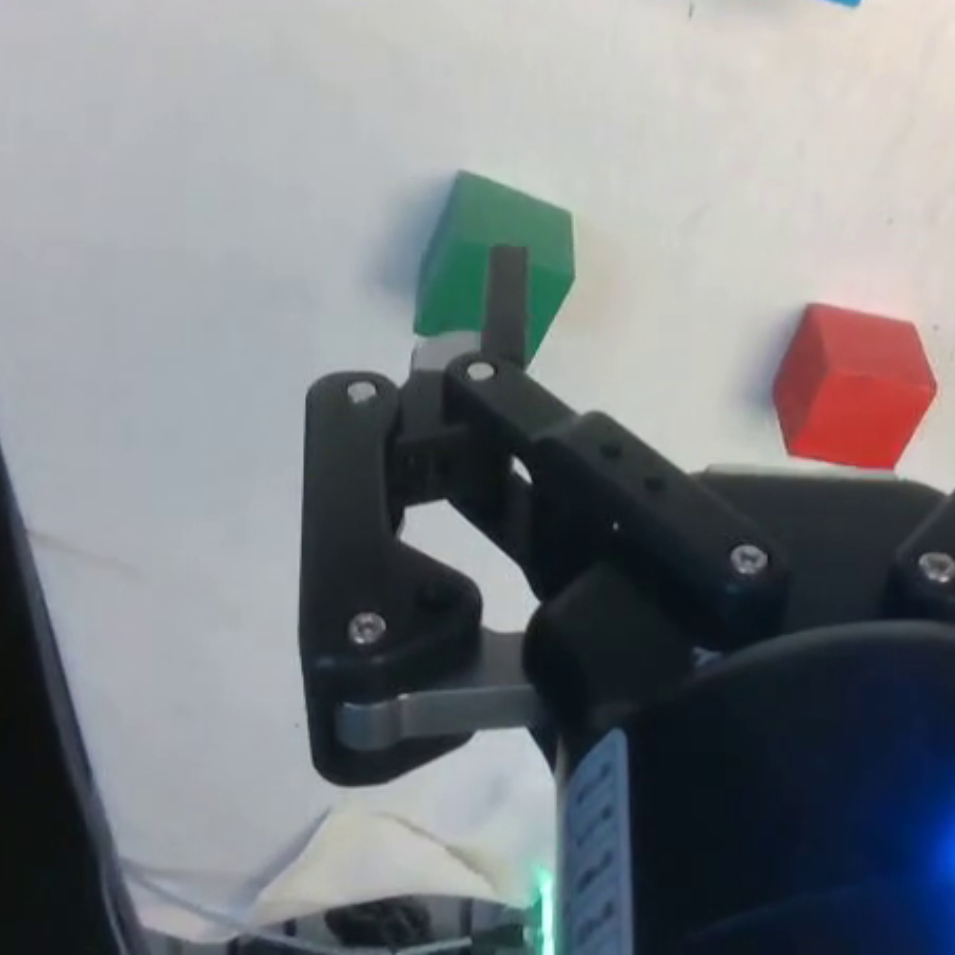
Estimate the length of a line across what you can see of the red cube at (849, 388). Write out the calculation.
Real size ≈ 7.0 cm
Edge pixels: (778, 374), (929, 405)
Size in the image = sqrt((929 - 778)^2 + (405 - 374)^2) = 154 px
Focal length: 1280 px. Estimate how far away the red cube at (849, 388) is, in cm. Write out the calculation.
Depth = focal length * real size / size in the image = 1280 * 7.0 / 154 = 58.2 cm
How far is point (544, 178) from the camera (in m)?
0.520
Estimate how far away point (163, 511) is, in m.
0.634
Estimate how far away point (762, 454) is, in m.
0.621
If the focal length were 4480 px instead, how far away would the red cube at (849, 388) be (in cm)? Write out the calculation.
Depth = focal length * real size / size in the image = 4480 * 7.0 / 154 = 203.6 cm
